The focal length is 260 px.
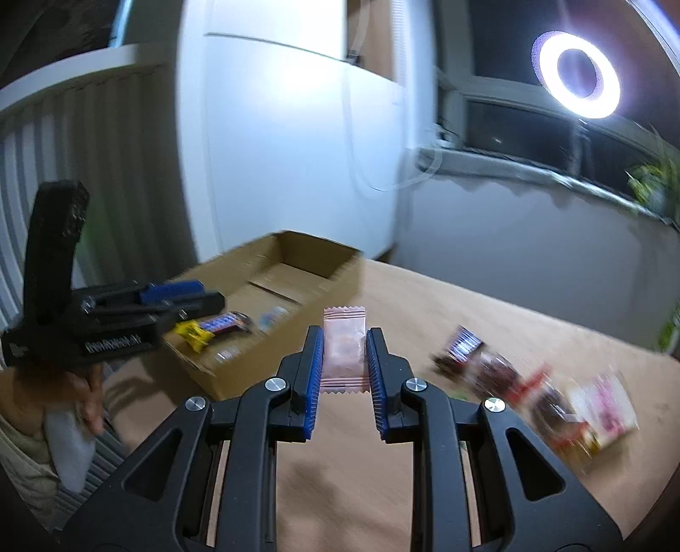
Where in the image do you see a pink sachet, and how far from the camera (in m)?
[344,353], 0.125 m

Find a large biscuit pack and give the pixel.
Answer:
(604,408)

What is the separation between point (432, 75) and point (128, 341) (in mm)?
1163

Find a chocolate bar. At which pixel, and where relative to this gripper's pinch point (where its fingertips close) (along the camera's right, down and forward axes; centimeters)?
[223, 324], offset (-13.4, 2.7, 14.6)

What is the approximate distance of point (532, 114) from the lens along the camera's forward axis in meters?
0.94

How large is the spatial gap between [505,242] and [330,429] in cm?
71.0

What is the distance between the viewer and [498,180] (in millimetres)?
610

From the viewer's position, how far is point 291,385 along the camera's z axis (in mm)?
82

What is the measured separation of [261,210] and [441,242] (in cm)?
59.2

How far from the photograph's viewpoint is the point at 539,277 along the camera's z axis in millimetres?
616

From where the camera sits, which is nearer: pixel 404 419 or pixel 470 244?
pixel 404 419

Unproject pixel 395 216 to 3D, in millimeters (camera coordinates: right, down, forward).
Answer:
(180, -170, 826)

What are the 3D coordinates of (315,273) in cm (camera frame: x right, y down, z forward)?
(-3.8, 0.6, 41.5)

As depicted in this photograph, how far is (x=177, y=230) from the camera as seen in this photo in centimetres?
34.0

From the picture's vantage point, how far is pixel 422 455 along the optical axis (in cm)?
5.2

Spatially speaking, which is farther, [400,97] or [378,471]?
[400,97]

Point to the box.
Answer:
[298,251]

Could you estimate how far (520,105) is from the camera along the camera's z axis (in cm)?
94.1

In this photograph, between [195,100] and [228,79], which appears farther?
[228,79]

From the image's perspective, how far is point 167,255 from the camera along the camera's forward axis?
388 mm

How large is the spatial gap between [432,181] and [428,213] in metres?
0.10
